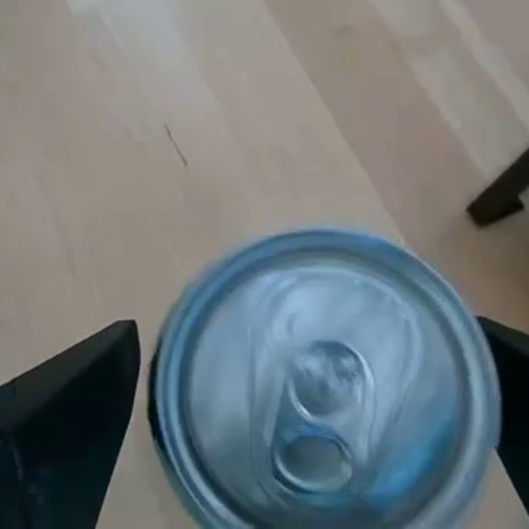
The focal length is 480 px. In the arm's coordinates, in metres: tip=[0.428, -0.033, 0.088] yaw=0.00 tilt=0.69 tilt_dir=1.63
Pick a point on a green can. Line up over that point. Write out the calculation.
Green can: at (325, 353)
Where the gripper would land: (298, 348)
Gap right in the picture: about 0.003 m
Gap up in the picture: about -0.006 m
Picture right, in the arm's axes = (cos(yaw), sin(yaw)) = (cos(0.00), sin(0.00)) = (1.000, 0.000)
Picture up, in the arm's axes = (-sin(yaw), cos(yaw)) = (0.000, 1.000)
Move = gap right * picture right + gap up * picture up = 0.003 * (1.000, 0.000) + (-0.006) * (0.000, 1.000) = (0.003, -0.006) m
Goal = tip + move = (0.428, -0.033) + (0.003, -0.006) = (0.431, -0.039) m
Length of the move = sqrt(0.003^2 + (-0.006)^2) = 0.007 m
Lined up to begin with (within 0.02 m)? 0.007 < 0.02, so yes
